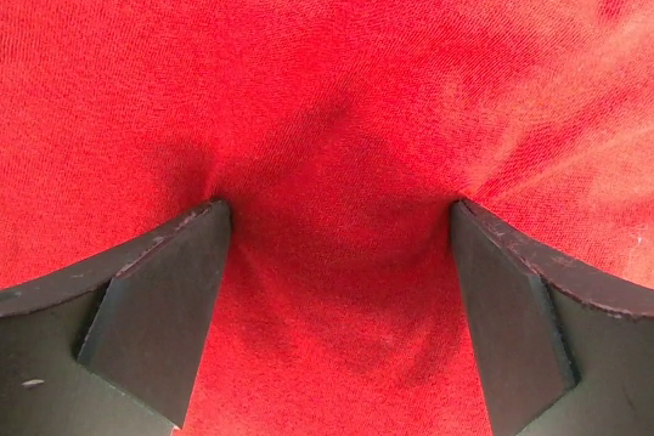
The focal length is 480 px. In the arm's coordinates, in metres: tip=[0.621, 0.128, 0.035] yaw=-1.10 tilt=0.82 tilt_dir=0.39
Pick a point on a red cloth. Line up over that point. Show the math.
Red cloth: pixel (340, 44)
Going straight down, the gripper lands at: (334, 203)
Error right in the picture: about 0.002 m
Error up in the picture: about 0.046 m
Picture right, in the arm's axes = (cos(yaw), sin(yaw)) = (cos(-1.10), sin(-1.10)) = (0.454, -0.891)
Picture up, in the arm's axes = (-sin(yaw), cos(yaw)) = (0.891, 0.454)
Move = error right * picture right + error up * picture up = 0.002 * (0.454, -0.891) + 0.046 * (0.891, 0.454) = (0.042, 0.019) m
Target = tip + move = (0.621, 0.128) + (0.042, 0.019) = (0.663, 0.147) m
Distance to move = sqrt(0.042^2 + 0.019^2) = 0.046 m
Lined up already (within 0.02 m)? 0.046 >= 0.02, so no
